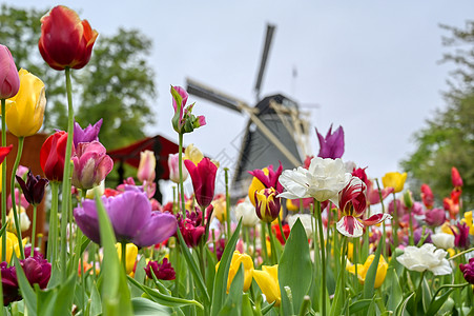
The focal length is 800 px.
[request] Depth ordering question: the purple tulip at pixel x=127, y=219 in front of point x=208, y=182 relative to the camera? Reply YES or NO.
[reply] YES
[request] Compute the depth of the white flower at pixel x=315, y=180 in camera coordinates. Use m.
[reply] 1.014 meters
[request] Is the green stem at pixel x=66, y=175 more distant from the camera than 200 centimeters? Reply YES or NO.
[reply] NO
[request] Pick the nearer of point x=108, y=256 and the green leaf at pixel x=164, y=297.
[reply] point x=108, y=256
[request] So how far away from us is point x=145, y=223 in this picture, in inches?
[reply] 33.6 inches
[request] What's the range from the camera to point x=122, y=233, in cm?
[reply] 84.7 centimeters
